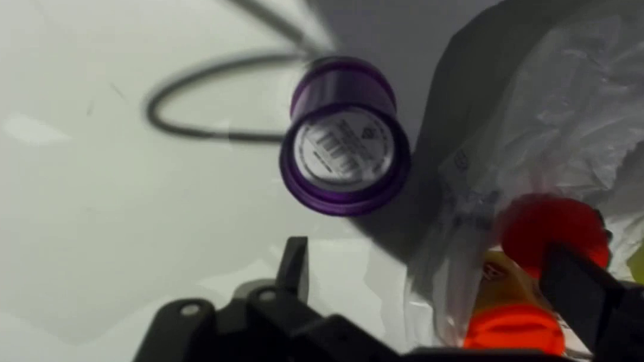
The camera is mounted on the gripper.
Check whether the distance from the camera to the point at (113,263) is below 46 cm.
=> Yes
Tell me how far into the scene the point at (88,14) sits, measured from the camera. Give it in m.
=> Its depth is about 0.187 m.
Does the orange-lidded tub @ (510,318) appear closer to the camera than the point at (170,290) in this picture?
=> Yes
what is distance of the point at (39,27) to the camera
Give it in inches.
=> 7.5 in.
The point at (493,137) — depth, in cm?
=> 17.6 cm.
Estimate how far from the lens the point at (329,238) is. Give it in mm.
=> Its depth is about 250 mm.
